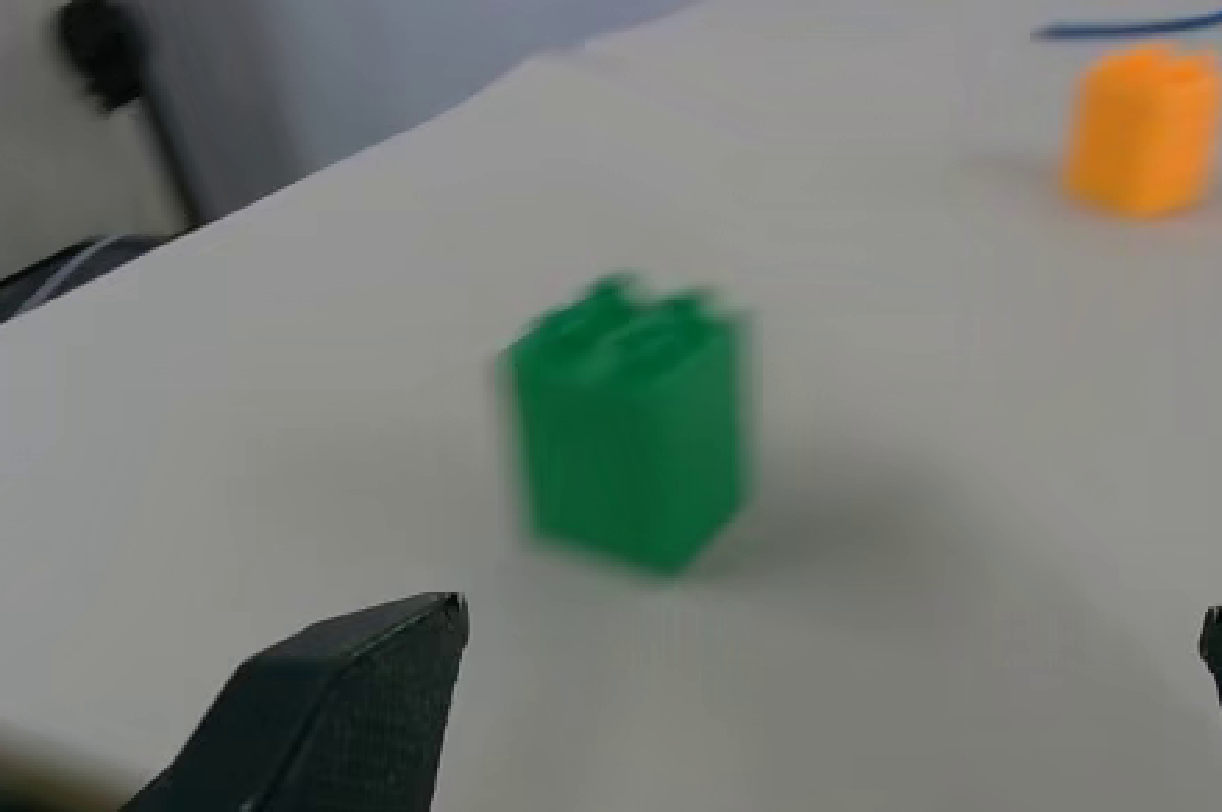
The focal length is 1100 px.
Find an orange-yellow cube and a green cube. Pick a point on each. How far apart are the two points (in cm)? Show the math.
Orange-yellow cube: at (1148, 120), depth ~ 31.6 cm
Green cube: at (624, 385), depth ~ 17.7 cm
Gap across the image ~ 16.7 cm
Depth gap = 31.6 - 17.7 = 13.9 cm
Straight-line distance = sqrt(gap across the image**2 + depth gap**2) = sqrt(16.7**2 + 13.9**2) = 21.7 cm
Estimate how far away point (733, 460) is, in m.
0.200
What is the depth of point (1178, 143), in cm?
32.0
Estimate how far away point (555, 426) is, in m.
0.189
